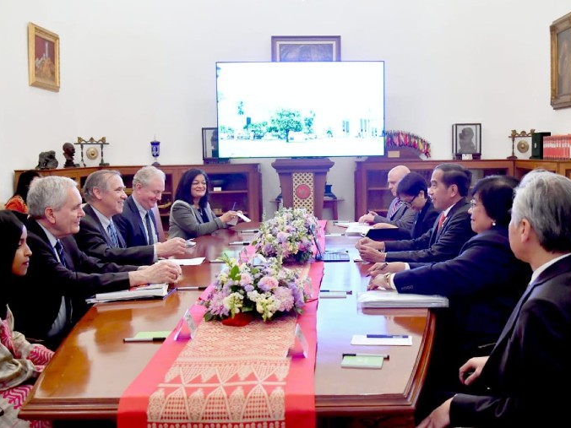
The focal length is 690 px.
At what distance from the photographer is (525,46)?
860 cm

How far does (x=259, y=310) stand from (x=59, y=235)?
1.31 m

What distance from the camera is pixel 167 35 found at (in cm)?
884

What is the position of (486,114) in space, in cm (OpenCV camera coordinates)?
(254, -126, 886)

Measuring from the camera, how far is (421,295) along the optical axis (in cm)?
282

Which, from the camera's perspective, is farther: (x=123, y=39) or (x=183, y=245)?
(x=123, y=39)

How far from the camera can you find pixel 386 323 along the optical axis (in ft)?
8.08

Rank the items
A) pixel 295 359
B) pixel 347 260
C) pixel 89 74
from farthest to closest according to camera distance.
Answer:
pixel 89 74 > pixel 347 260 > pixel 295 359

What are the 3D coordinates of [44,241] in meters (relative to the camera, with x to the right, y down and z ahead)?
(-1.07, 0.12, 3.06)

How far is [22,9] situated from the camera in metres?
7.04

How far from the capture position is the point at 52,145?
7.78 meters

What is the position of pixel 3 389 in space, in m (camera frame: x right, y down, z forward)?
(-0.90, 0.56, 2.20)

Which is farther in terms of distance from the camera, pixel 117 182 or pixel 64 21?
pixel 64 21

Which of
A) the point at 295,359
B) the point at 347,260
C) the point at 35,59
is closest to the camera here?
the point at 295,359

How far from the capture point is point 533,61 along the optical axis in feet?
28.2

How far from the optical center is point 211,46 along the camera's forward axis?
8.88 meters

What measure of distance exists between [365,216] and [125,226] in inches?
89.5

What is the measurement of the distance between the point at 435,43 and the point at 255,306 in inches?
284

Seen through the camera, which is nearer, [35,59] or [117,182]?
[117,182]

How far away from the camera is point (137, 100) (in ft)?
29.1

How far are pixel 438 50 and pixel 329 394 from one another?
7.76 m

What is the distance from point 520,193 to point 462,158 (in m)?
6.93

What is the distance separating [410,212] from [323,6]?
4195 millimetres
